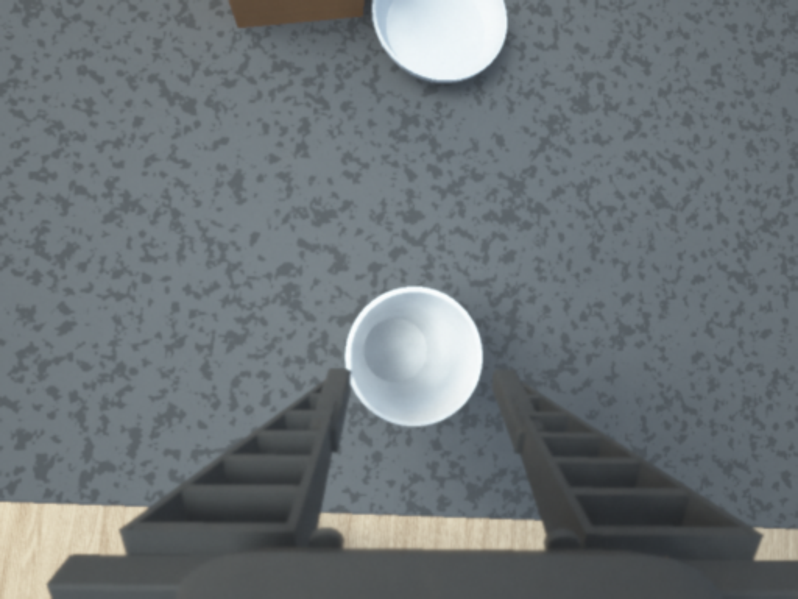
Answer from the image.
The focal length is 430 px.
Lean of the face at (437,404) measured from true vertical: 4 degrees
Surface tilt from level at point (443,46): 0 degrees
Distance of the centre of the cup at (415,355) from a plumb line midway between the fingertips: 6 millimetres
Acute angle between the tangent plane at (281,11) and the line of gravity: 0 degrees
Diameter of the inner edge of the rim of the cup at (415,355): 45 millimetres
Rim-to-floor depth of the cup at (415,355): 57 millimetres
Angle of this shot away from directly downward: 9 degrees
